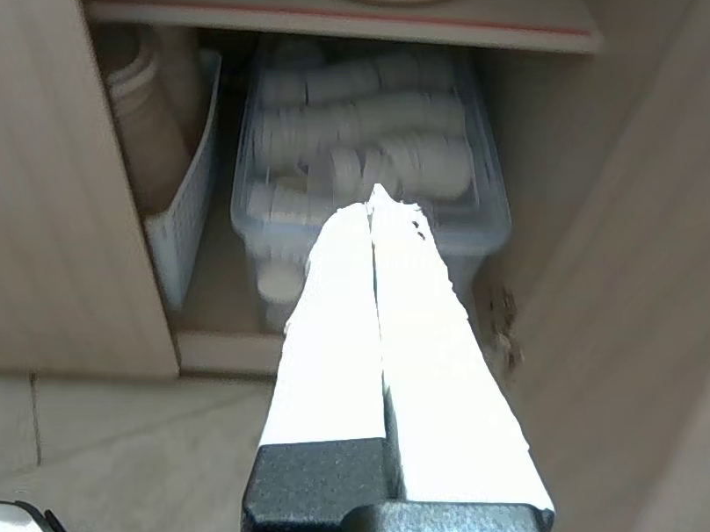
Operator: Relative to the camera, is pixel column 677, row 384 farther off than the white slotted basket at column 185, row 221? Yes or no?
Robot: no
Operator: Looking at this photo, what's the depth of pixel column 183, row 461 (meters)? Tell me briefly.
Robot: The camera sees pixel column 183, row 461 at a depth of 0.723 m.
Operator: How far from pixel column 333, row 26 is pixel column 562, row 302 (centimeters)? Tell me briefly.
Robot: From pixel column 562, row 302 to pixel column 333, row 26 it is 33.5 cm.
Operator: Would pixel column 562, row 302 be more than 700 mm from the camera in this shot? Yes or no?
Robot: no
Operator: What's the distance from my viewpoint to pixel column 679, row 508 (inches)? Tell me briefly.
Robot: In camera coordinates, pixel column 679, row 508 has a depth of 16.0 in.
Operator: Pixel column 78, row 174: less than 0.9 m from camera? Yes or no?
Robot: yes
